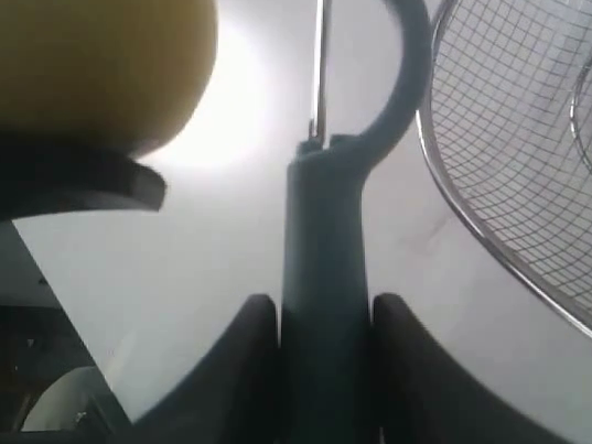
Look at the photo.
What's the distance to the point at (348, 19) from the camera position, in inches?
15.5 inches or so.
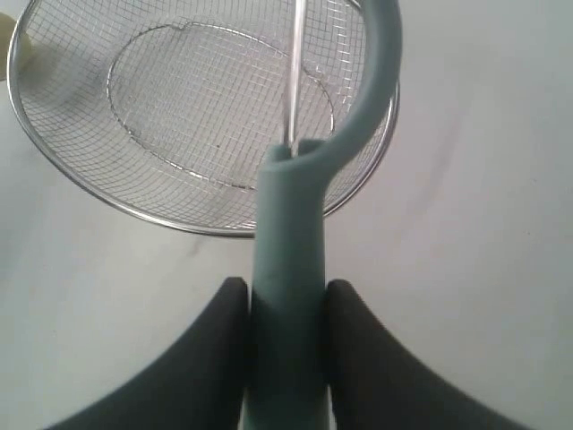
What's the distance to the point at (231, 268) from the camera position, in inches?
13.7 inches or so.
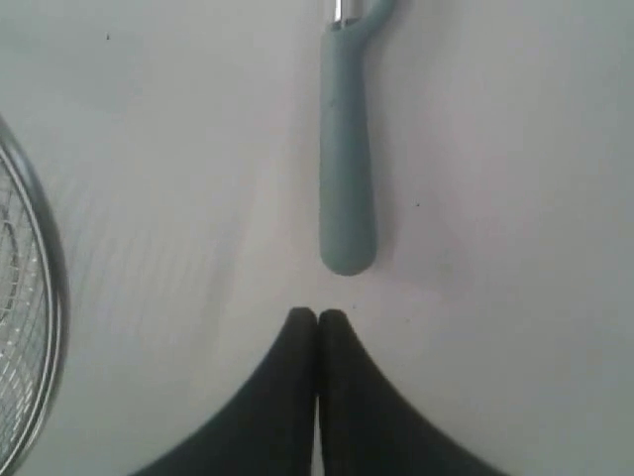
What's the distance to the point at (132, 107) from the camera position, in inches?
8.1 inches or so.
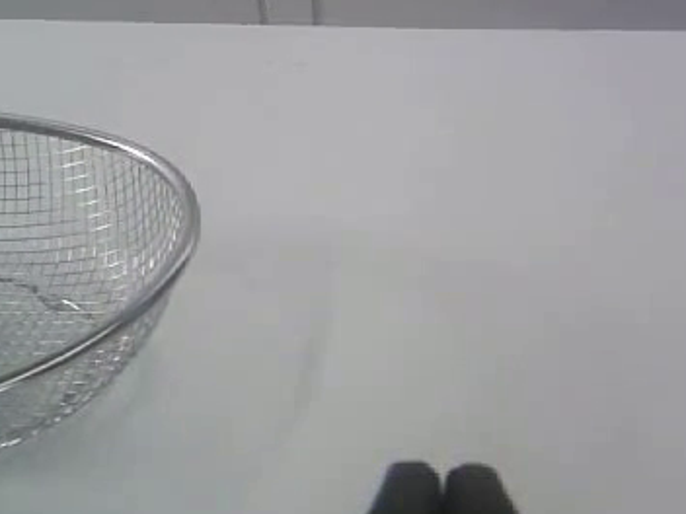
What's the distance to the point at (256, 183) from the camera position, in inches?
21.1 inches or so.
